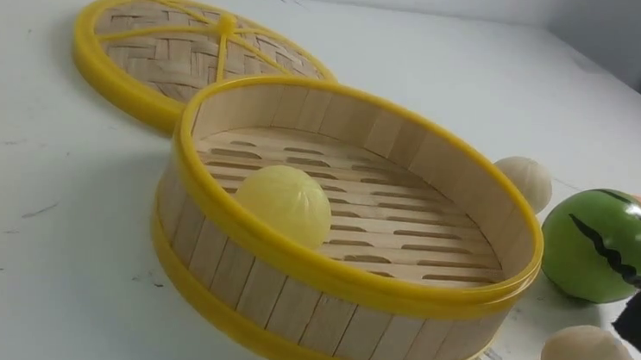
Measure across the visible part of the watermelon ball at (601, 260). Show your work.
True size ~ 7.4 cm
Opposite edges: (601, 302), (603, 189)
Size in pixels = sqrt((603 - 601)**2 + (302 - 189)**2) = 113 px
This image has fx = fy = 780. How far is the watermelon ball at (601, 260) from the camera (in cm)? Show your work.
Depth = focal length * true size / size in pixels = 780 * 7.4 / 113 = 51.1 cm
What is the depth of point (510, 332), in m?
0.482
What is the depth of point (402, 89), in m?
0.763
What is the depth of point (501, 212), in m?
0.486
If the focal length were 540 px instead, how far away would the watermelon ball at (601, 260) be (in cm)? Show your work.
Depth = focal length * true size / size in pixels = 540 * 7.4 / 113 = 35.4 cm
